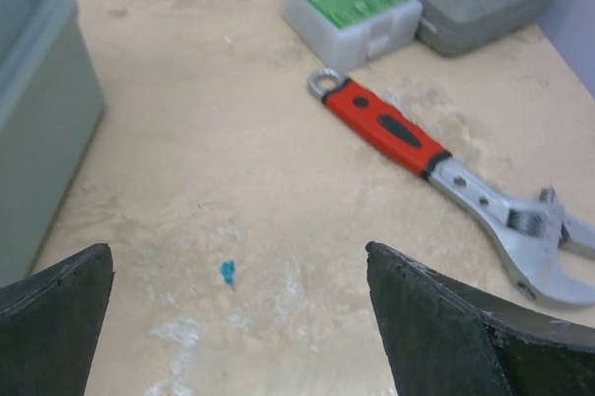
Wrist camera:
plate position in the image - Not found
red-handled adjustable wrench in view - Yes
